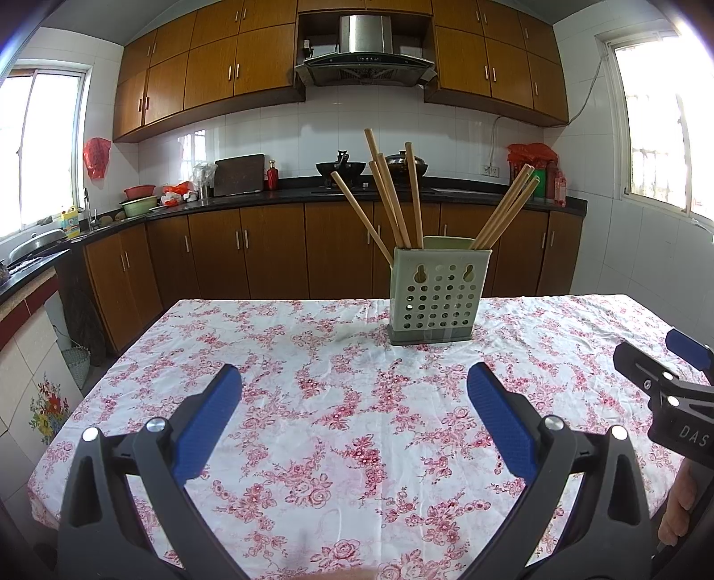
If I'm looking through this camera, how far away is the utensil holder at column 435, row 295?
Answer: roughly 35 cm
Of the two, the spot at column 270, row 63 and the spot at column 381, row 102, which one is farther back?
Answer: the spot at column 381, row 102
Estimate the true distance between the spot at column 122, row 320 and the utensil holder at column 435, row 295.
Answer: roughly 172 cm
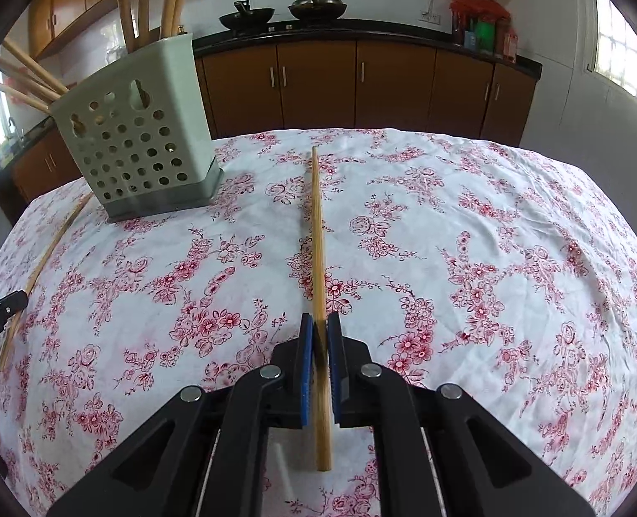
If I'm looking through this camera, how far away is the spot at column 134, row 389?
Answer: roughly 10 cm
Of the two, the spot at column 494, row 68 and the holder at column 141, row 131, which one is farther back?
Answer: the spot at column 494, row 68
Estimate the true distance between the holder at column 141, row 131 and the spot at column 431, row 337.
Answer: roughly 23 cm
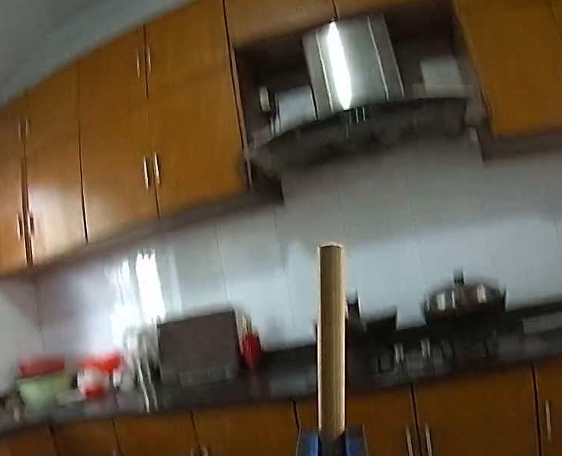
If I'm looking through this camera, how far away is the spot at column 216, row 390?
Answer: roughly 163 cm
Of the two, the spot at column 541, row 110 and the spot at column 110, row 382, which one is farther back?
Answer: the spot at column 110, row 382
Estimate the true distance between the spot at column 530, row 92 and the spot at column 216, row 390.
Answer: roughly 155 cm
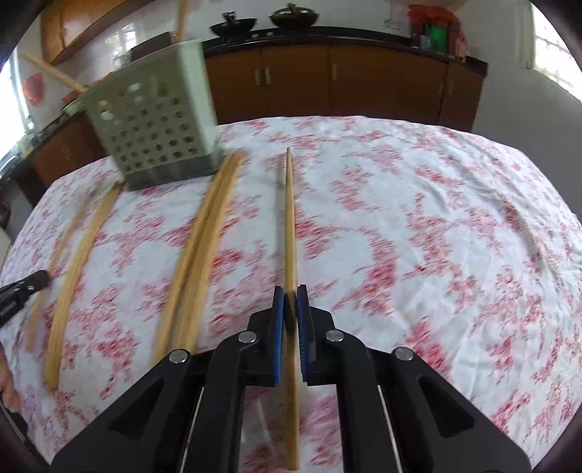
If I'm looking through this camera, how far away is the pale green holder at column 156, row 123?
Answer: roughly 16 cm
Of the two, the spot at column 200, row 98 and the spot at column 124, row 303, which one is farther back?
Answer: the spot at column 200, row 98
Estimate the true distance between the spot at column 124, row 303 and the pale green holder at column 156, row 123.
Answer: roughly 16 cm
